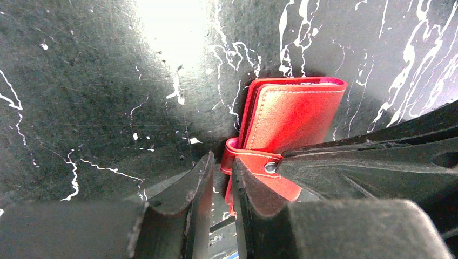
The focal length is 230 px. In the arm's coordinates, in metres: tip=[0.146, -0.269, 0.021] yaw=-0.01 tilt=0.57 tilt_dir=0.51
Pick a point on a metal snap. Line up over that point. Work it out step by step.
Metal snap: at (269, 168)
Spot straight below the gripper: (220, 158)
Offset right in the picture ≈ 0.029 m
Offset up in the picture ≈ -0.010 m
Picture right, in the arm's axes = (cos(yaw), sin(yaw)) = (cos(-0.01), sin(-0.01)) = (1.000, -0.010)
Picture up, in the arm's axes = (-sin(yaw), cos(yaw)) = (0.010, 1.000)
Move = offset right · picture right + offset up · picture up = 0.029 · (1.000, -0.010) + (-0.010) · (0.010, 1.000) = (0.029, -0.010) m
Goal = tip + move = (0.146, -0.269) + (0.029, -0.010) = (0.175, -0.279) m
Length of the move = √(0.029² + (-0.010)²) = 0.031 m
Lined up before moving (within 0.02 m)? 0.031 ≥ 0.02, so no
